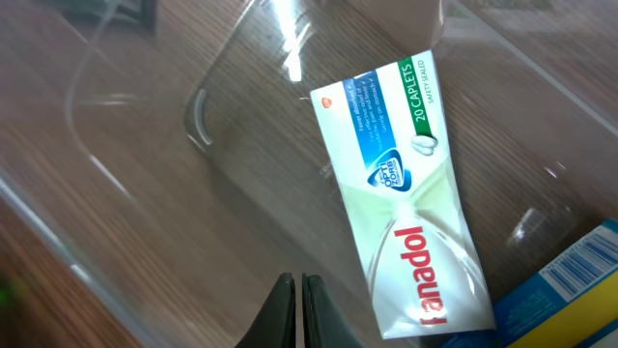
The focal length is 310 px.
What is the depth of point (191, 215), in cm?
19.6
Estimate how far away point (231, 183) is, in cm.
18.6
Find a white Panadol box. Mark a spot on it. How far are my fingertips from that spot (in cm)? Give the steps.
Where the fingertips would meet: at (305, 288), depth ≈ 9.5 cm
White Panadol box: at (379, 109), depth ≈ 12.8 cm
Ahead = object depth - fingertip depth = 12.8 - 9.5 = 3.3 cm
Right of the fingertips ≈ 3.0 cm
Down from the fingertips ≈ -6.1 cm
Distance = sqrt(ahead^2 + right^2 + down^2) = sqrt(3.3^2 + 3.0^2 + (-6.1)^2) = 7.6 cm
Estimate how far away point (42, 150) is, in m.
0.218
